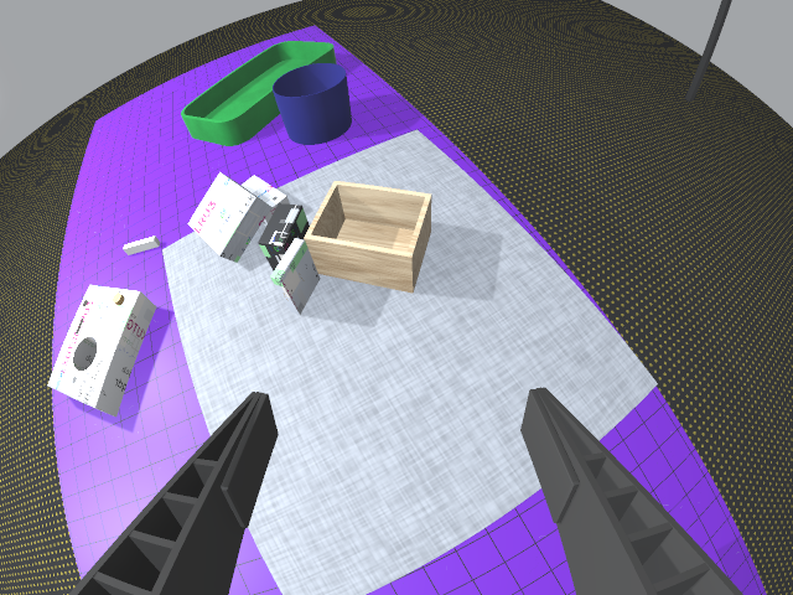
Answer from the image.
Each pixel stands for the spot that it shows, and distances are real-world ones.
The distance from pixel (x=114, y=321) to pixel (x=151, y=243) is 124 millimeters.
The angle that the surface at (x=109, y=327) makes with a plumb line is 90 deg.
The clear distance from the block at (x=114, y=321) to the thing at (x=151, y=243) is 65 millimeters.
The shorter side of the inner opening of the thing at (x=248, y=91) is 137 millimeters.
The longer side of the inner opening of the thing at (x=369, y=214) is 87 millimeters.
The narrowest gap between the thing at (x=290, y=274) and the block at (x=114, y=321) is 167 millimeters.
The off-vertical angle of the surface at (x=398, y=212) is 0 deg.
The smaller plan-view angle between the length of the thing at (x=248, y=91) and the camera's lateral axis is 62 deg.
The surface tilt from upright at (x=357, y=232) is 90 deg.
